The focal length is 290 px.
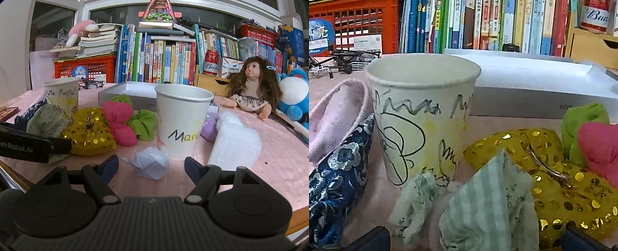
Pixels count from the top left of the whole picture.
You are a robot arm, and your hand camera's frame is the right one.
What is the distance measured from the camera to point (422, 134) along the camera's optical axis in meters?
0.176

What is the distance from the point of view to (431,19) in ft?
1.947

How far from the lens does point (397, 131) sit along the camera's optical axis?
0.177 meters

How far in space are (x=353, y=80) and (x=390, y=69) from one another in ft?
0.090

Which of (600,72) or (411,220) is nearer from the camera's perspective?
(411,220)

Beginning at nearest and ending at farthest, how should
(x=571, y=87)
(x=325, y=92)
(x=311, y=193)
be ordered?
1. (x=311, y=193)
2. (x=325, y=92)
3. (x=571, y=87)

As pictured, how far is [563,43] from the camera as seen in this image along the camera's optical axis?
2.091ft

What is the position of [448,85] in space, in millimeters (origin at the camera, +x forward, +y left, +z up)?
(164, 9, 23)

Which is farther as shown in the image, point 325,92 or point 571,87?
point 571,87

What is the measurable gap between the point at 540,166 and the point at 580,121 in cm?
5.1

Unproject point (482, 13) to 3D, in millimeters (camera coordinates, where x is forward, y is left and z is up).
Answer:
(625, -39, 252)

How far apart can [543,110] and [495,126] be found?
6.6 centimetres

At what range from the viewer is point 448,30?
62.5 cm

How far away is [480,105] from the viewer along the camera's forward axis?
33.1 centimetres

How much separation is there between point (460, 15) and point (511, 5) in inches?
4.83

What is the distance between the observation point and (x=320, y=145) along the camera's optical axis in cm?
17.5

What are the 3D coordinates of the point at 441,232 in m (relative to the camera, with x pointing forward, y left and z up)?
(0.123, 0.010, -0.046)

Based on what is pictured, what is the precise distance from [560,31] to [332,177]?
0.617 meters

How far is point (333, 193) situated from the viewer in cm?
14.6

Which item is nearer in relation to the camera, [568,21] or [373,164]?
[373,164]

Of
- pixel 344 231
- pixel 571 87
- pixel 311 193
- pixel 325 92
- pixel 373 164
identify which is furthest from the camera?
pixel 571 87

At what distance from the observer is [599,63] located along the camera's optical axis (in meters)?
0.650
